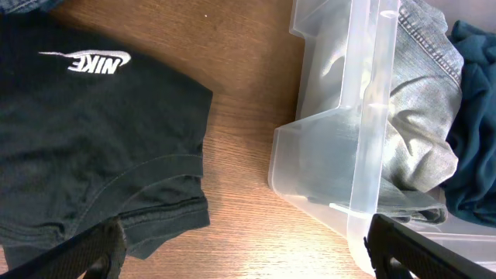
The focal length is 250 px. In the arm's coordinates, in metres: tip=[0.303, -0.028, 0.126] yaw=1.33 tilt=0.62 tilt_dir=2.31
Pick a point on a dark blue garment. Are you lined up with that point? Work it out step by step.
Dark blue garment: at (469, 187)
Going straight down, the gripper lands at: (194, 186)
Offset right in the picture ~ 0.306 m
Offset up in the picture ~ -0.007 m
Picture right, in the arm's axes = (cos(yaw), sin(yaw)) = (cos(1.33), sin(1.33)) = (0.238, 0.971)
Picture up, in the arm's axes = (-sin(yaw), cos(yaw)) = (-0.971, 0.238)
Move = offset right * picture right + offset up * picture up = 0.306 * (0.238, 0.971) + (-0.007) * (-0.971, 0.238) = (0.080, 0.295) m
Target = tip + move = (0.303, -0.028) + (0.080, 0.295) = (0.383, 0.267) m
Distance to move = sqrt(0.080**2 + 0.295**2) = 0.306 m
Lined up (within 0.02 m)? 0.306 >= 0.02, so no
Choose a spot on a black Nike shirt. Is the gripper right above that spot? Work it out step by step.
Black Nike shirt: at (104, 112)
Going straight down, the gripper lands at: (194, 186)
Offset right in the picture ~ -0.066 m
Offset up in the picture ~ 0.055 m
Picture right, in the arm's axes = (cos(yaw), sin(yaw)) = (cos(1.33), sin(1.33)) = (0.238, 0.971)
Picture up, in the arm's axes = (-sin(yaw), cos(yaw)) = (-0.971, 0.238)
Move = offset right * picture right + offset up * picture up = -0.066 * (0.238, 0.971) + 0.055 * (-0.971, 0.238) = (-0.069, -0.051) m
Target = tip + move = (0.303, -0.028) + (-0.069, -0.051) = (0.234, -0.079) m
Distance to move = sqrt((-0.069)**2 + (-0.051)**2) = 0.086 m
Lined up (within 0.02 m)? 0.086 >= 0.02, so no
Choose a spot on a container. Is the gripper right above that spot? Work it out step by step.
Container: at (328, 146)
Going straight down, the gripper lands at: (194, 186)
Offset right in the picture ~ 0.086 m
Offset up in the picture ~ 0.035 m
Picture right, in the arm's axes = (cos(yaw), sin(yaw)) = (cos(1.33), sin(1.33)) = (0.238, 0.971)
Picture up, in the arm's axes = (-sin(yaw), cos(yaw)) = (-0.971, 0.238)
Move = offset right * picture right + offset up * picture up = 0.086 * (0.238, 0.971) + 0.035 * (-0.971, 0.238) = (-0.014, 0.092) m
Target = tip + move = (0.303, -0.028) + (-0.014, 0.092) = (0.289, 0.064) m
Distance to move = sqrt((-0.014)**2 + 0.092**2) = 0.093 m
Lined up (within 0.02 m)? 0.093 >= 0.02, so no
